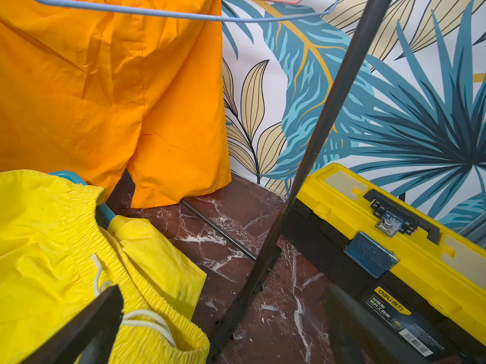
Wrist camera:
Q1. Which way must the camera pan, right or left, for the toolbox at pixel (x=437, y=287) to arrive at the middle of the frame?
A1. Right

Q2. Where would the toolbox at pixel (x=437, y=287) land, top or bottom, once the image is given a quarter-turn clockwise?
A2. Bottom

